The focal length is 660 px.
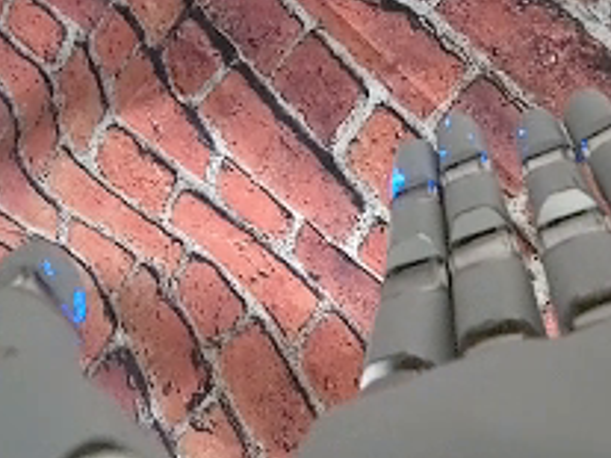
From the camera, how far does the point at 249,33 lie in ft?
2.027

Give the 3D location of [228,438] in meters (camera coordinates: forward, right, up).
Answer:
(0.645, -0.067, -0.179)

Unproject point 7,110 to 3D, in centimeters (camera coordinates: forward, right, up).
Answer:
(92.4, -38.7, 14.7)

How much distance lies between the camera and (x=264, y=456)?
0.622 m

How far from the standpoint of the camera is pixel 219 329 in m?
0.702

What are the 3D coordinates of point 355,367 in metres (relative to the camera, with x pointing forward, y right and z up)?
(0.609, 0.050, -0.116)

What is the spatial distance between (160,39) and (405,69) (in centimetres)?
29.9

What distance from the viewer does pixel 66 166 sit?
75.7 centimetres

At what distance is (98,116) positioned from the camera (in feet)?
2.384

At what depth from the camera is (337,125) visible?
1.817 feet

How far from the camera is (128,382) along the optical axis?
734 millimetres

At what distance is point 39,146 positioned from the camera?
799mm

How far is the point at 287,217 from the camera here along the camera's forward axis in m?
0.611
